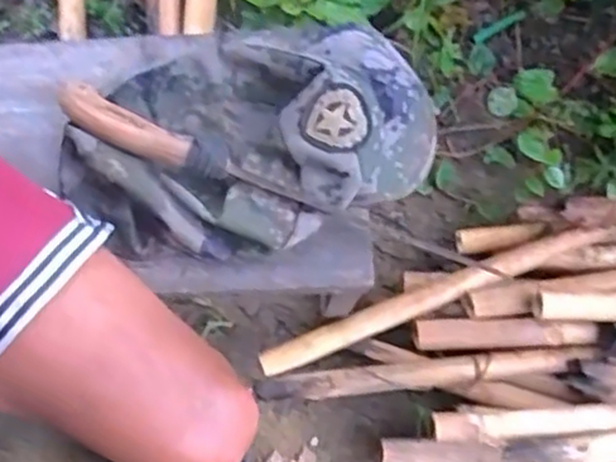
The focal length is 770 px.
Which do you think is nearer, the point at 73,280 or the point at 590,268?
the point at 73,280

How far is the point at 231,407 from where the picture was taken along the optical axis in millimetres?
508

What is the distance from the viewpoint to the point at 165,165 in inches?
21.70

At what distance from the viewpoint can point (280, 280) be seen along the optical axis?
556 millimetres

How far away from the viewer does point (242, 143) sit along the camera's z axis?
57.3cm

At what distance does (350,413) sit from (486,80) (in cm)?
46.6

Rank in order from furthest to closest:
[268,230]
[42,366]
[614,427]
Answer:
[614,427] > [268,230] > [42,366]

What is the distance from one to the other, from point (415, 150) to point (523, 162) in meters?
0.442

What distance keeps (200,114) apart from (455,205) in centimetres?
49.3

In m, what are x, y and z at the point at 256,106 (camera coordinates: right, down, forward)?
(-0.038, -0.093, 0.577)

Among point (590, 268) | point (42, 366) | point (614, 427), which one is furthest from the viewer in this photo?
point (590, 268)

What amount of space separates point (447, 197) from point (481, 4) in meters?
0.276

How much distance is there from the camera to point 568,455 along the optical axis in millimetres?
802

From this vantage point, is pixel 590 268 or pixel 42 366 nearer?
pixel 42 366

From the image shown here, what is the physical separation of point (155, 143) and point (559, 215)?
52.1cm

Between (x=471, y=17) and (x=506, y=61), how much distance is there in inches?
2.99

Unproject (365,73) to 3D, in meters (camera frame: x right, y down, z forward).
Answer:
(0.042, -0.115, 0.565)

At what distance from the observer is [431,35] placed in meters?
1.014

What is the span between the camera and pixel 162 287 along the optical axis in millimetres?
561

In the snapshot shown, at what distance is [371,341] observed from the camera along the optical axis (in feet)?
2.913

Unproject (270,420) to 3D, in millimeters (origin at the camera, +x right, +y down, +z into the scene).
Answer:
(-46, 232, 944)

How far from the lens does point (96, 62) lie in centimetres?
58.9
